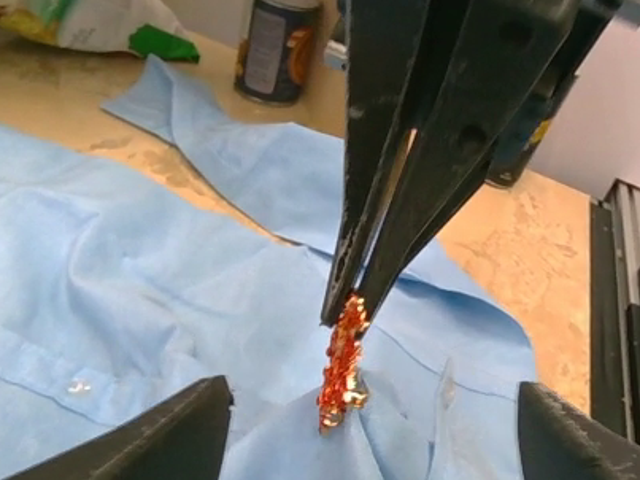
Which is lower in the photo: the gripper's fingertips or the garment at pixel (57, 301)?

the gripper's fingertips

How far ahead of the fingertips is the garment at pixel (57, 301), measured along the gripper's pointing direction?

around 164 mm

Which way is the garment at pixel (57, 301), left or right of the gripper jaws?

left

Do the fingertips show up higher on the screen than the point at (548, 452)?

yes

